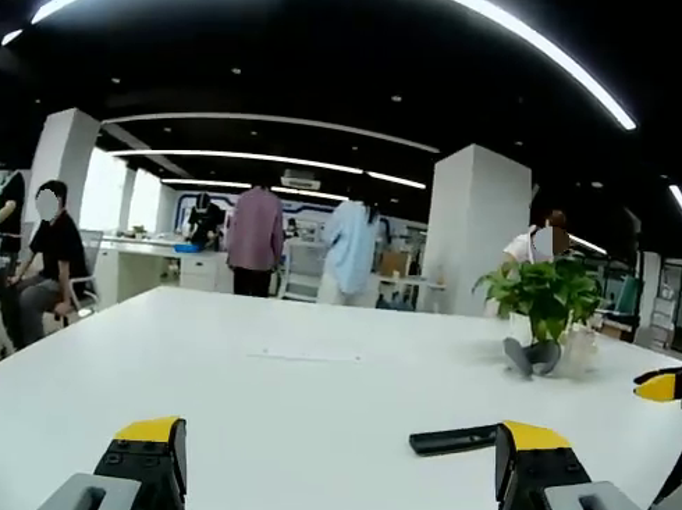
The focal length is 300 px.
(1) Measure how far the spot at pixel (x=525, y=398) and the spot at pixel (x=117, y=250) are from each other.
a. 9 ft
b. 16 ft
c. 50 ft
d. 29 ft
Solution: a.
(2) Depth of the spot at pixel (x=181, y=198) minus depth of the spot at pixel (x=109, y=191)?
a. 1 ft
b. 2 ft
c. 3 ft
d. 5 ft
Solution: c.
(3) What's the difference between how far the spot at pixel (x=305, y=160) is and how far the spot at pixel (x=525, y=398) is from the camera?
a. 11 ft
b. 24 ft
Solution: a.
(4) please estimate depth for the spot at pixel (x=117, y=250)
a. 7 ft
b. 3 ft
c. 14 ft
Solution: a.
